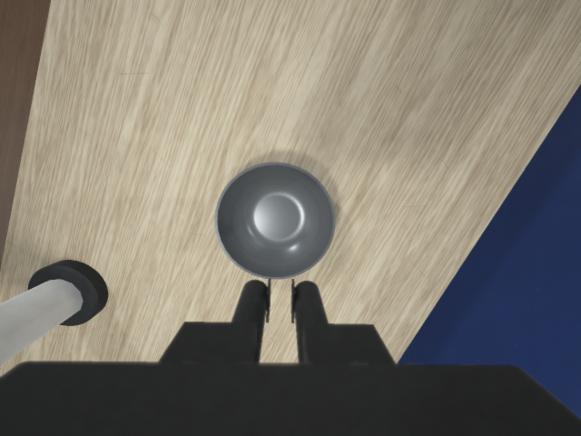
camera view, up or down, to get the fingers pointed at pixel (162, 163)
Up.
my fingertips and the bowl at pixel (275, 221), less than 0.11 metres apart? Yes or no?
No.
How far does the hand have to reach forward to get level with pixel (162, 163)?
0.184 metres.
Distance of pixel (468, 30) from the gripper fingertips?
0.352 metres.
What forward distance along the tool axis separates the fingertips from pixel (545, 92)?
0.181 metres.
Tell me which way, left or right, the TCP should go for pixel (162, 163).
Left.
